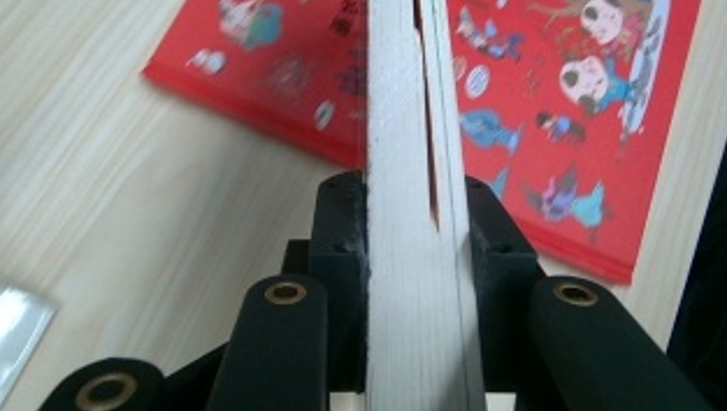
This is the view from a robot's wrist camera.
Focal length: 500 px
(1) So how far away from us is the surface at [474, 284] in this picture?
Solution: 3.2 in
(2) Depth of the surface at [458, 75] from the viewer?
Solution: 9.6 in
(3) How far into the scene is the surface at [723, 198], counting from the camera?
Solution: 14.3 in
(4) Estimate depth: the surface at [36, 82].
Solution: 9.0 in
(5) is the surface at [117, 172] further away than 20 in from cam
Return a boolean.
Solution: False
(6) What's the camera's distance to the surface at [670, 114]?
Solution: 10.1 in
